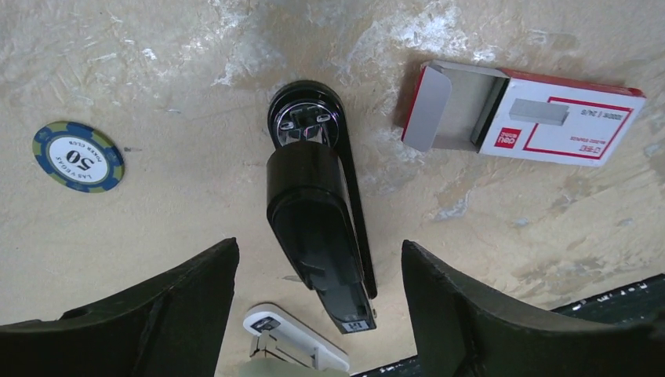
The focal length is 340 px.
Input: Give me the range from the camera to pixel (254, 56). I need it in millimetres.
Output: 145
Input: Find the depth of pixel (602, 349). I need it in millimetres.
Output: 42
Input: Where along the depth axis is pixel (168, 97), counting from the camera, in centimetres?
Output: 15.4
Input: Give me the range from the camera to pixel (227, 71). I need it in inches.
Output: 5.8
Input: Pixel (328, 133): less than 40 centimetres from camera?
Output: yes
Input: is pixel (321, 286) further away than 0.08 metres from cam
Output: yes
